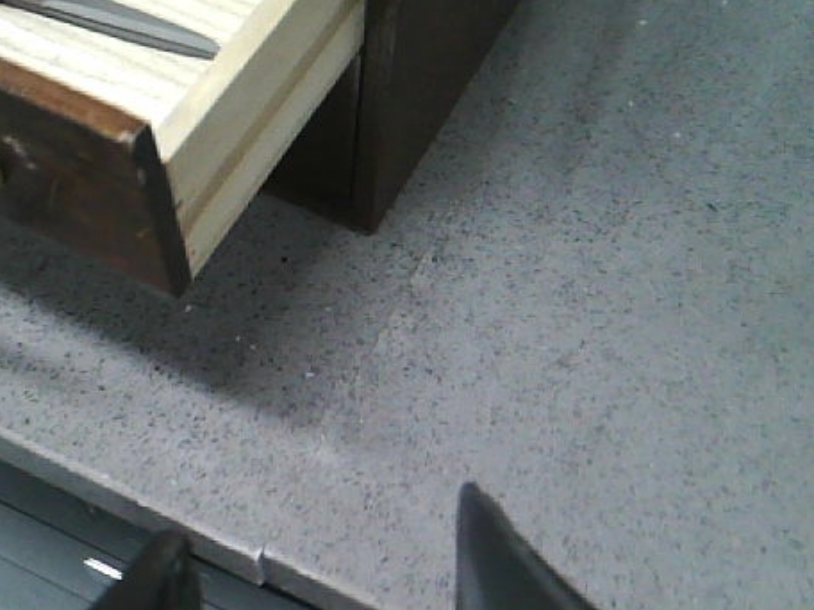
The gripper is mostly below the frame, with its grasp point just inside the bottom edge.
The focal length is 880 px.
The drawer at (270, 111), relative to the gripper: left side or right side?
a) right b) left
b) left

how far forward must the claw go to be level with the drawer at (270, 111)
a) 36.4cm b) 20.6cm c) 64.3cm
b) 20.6cm

